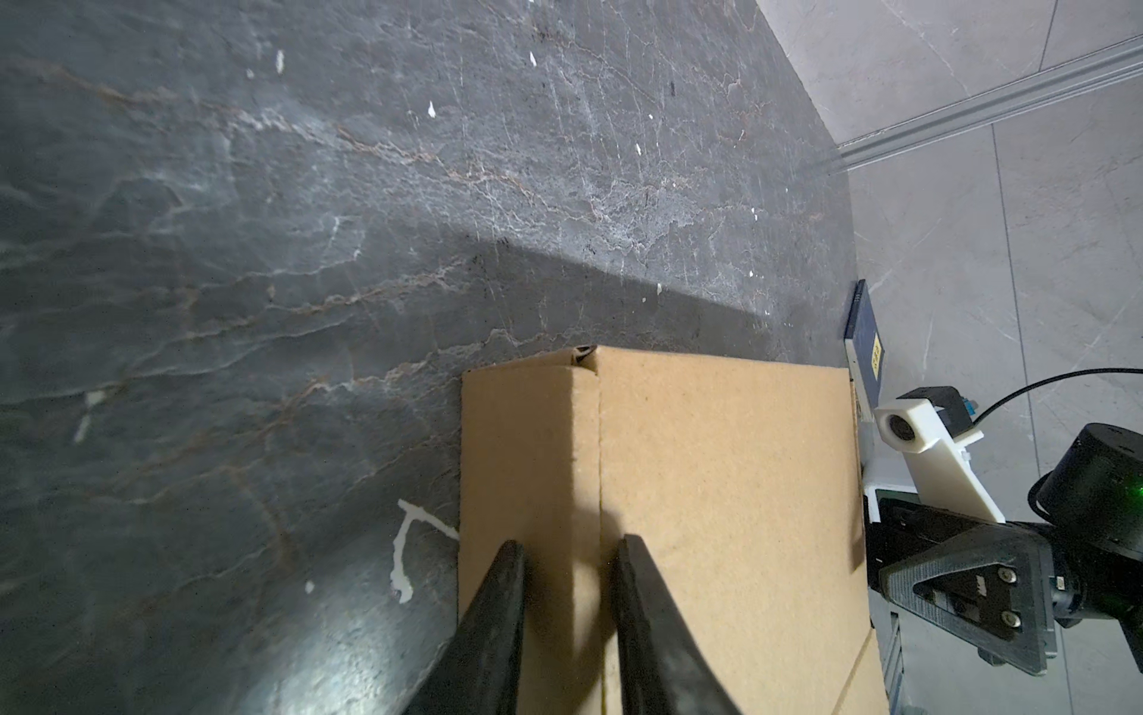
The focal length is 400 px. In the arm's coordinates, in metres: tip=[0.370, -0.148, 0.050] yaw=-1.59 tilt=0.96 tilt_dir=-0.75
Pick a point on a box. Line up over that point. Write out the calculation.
Box: at (700, 453)
Spot straight below the gripper: (567, 570)
Offset right in the image ≈ 0.049 m
Offset up in the image ≈ 0.023 m
Image right, in the arm's axes = (cos(yaw), sin(yaw)) = (cos(-1.59), sin(-1.59)) = (-0.019, -1.000)
Image up, in the arm's axes = (-sin(yaw), cos(yaw)) = (1.000, -0.019)
Move = offset right · image right + offset up · image up = 0.049 · (-0.019, -1.000) + 0.023 · (1.000, -0.019) = (0.022, -0.049) m
New position = tip + move = (0.370, -0.148) + (0.022, -0.049) = (0.392, -0.197) m
Distance to move = √(0.022² + (-0.049)²) = 0.054 m
Lined up already (within 0.02 m)? 0.054 ≥ 0.02, so no
